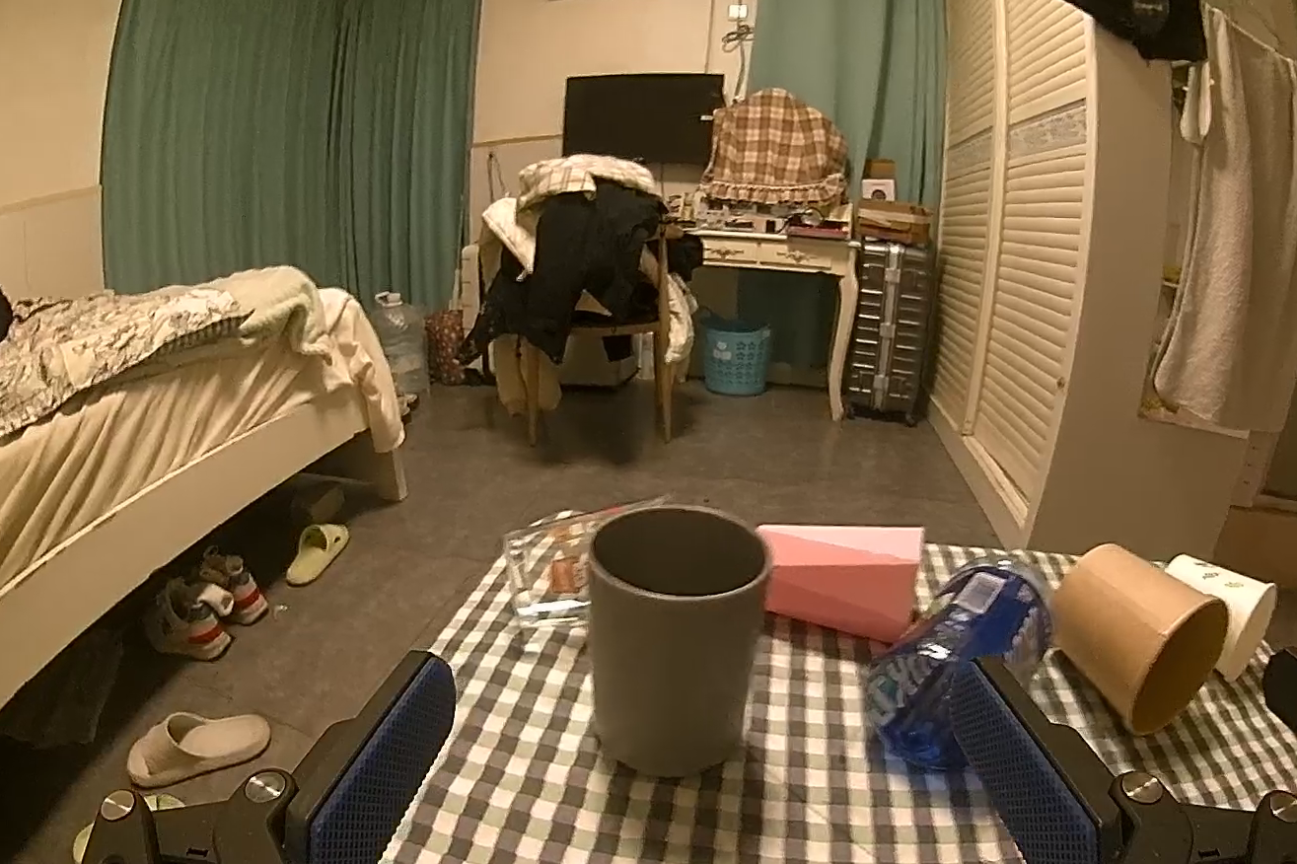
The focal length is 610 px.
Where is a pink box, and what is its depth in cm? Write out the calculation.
Location: (840, 578)
Opposite edges: (839, 629), (841, 527)
Size in the image = √((841 - 839)² + (629 - 527)²) = 102 px
Real size ≈ 5.7 cm
Distance from the camera = focal length × real size / size in the image = 610 × 5.7 / 102 = 34.1 cm
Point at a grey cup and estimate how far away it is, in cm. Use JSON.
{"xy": [676, 574], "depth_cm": 26.0}
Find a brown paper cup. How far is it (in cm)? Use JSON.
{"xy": [1136, 631], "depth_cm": 24.1}
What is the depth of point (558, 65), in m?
2.357
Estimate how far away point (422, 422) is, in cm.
214.8
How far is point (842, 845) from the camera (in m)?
0.210
